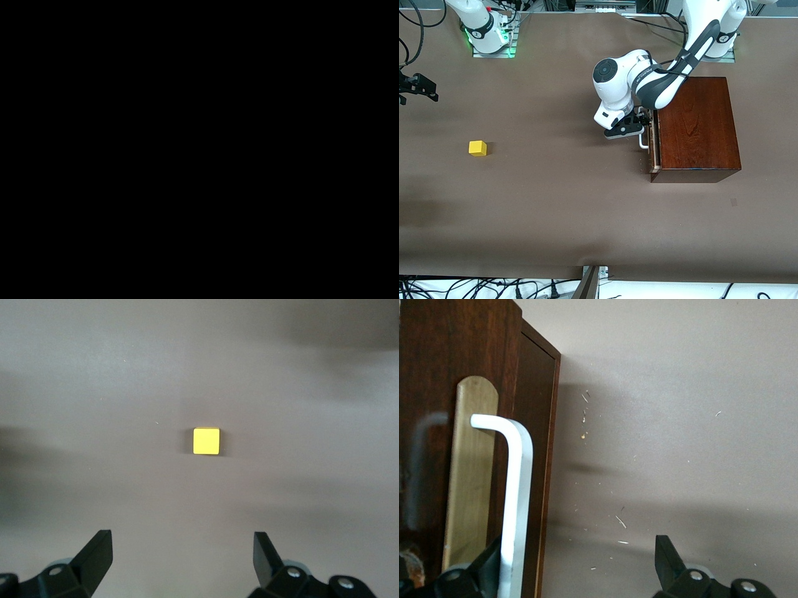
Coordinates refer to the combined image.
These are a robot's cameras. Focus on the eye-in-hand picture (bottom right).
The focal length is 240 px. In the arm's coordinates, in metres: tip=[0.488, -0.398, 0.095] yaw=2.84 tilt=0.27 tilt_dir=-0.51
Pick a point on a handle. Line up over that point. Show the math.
Handle: at (517, 485)
Where the gripper would land: (616, 504)
Offset right in the picture ≈ -0.014 m
Offset up in the picture ≈ 0.048 m
Picture right, in the arm's axes = (cos(yaw), sin(yaw)) = (cos(2.84), sin(2.84)) = (-0.955, 0.297)
Picture up, in the arm's axes = (-sin(yaw), cos(yaw)) = (-0.297, -0.955)
Move = offset right × picture right + offset up × picture up = -0.014 × (-0.955, 0.297) + 0.048 × (-0.297, -0.955) = (-0.001, -0.050) m
Goal = tip + move = (0.488, -0.398) + (-0.001, -0.050) = (0.487, -0.448) m
Distance to move = √((-0.001)² + (-0.050)²) = 0.050 m
Lined up to begin with (within 0.02 m)? 0.050 ≥ 0.02, so no
